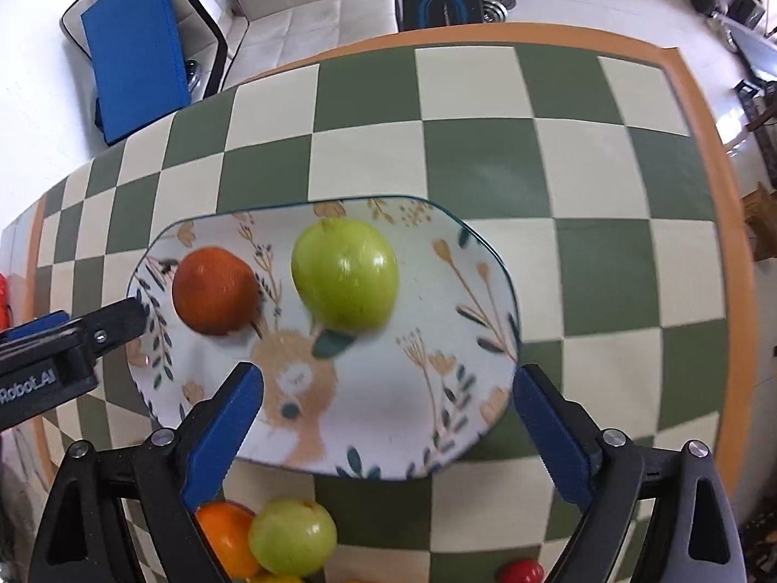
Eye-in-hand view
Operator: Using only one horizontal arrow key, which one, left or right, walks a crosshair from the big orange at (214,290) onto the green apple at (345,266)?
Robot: Right
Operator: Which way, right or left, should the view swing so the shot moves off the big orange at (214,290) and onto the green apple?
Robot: Right
